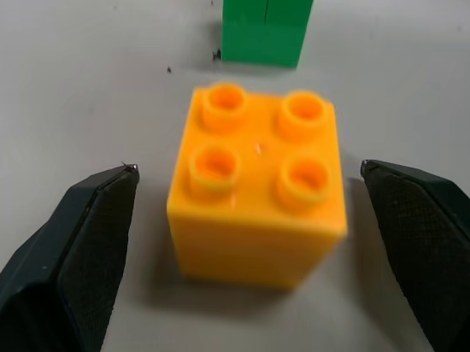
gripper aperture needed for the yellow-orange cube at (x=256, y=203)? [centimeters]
approx. 3.3 cm

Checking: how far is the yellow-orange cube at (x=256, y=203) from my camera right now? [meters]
approx. 0.064 m

